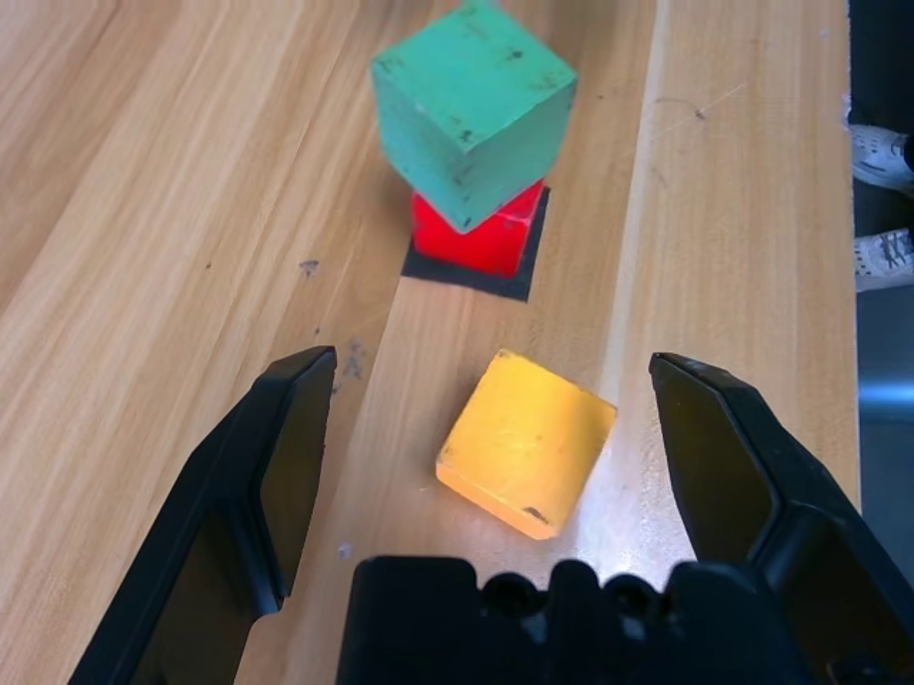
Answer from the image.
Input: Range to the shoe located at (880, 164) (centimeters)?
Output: approximately 113.7 cm
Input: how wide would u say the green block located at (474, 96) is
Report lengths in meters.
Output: approximately 0.057 m
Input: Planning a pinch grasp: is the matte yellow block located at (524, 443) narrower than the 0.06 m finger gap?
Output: yes
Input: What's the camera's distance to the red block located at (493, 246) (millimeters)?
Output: approximately 202 mm
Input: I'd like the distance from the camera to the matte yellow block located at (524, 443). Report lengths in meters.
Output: approximately 0.156 m
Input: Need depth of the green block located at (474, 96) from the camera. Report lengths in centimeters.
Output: approximately 14.9 cm
